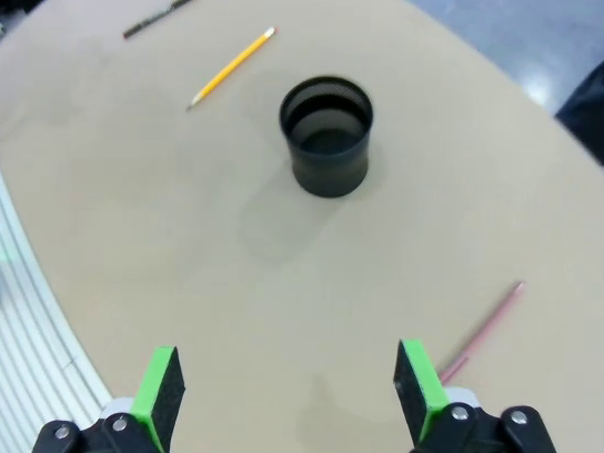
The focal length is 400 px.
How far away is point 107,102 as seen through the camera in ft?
1.631

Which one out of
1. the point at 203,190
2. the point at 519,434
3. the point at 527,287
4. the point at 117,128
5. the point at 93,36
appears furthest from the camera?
the point at 93,36

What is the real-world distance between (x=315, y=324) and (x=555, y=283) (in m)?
0.260

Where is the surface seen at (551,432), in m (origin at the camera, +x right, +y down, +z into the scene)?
(0.263, 0.210, 0.325)

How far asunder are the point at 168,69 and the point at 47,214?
10.01 inches

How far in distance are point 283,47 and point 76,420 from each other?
62.5 cm

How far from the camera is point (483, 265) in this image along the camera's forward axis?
38.4 cm

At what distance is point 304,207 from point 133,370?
0.256 meters

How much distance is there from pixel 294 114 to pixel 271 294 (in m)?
0.178

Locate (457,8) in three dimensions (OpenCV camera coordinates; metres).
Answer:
(0.747, -1.034, 1.625)

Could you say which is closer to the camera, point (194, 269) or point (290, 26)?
point (194, 269)

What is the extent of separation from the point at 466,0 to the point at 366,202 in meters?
1.782

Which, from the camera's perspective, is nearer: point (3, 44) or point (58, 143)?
point (58, 143)

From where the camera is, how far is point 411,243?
0.399m

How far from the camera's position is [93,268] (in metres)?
0.429

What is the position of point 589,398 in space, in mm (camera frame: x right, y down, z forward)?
(312, 180, 328)

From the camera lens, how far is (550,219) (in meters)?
0.388

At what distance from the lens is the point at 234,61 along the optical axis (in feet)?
1.580

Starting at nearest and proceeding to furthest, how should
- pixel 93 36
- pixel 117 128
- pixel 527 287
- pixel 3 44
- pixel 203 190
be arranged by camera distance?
pixel 527 287 → pixel 203 190 → pixel 117 128 → pixel 93 36 → pixel 3 44

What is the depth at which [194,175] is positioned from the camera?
1.467ft

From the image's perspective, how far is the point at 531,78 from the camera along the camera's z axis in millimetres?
1478

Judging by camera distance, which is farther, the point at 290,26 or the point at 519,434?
the point at 290,26

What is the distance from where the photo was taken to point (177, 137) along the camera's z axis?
18.33 inches
